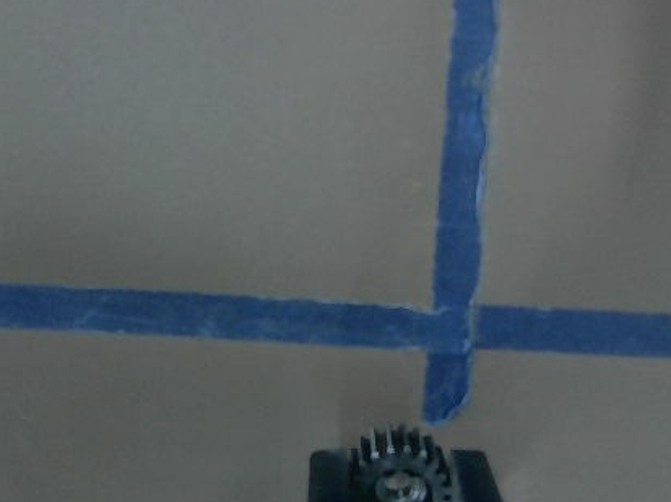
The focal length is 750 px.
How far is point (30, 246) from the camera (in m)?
0.16
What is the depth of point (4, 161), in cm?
15.7
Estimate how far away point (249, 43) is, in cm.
15.2
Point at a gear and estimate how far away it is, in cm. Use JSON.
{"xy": [397, 467], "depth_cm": 14.8}
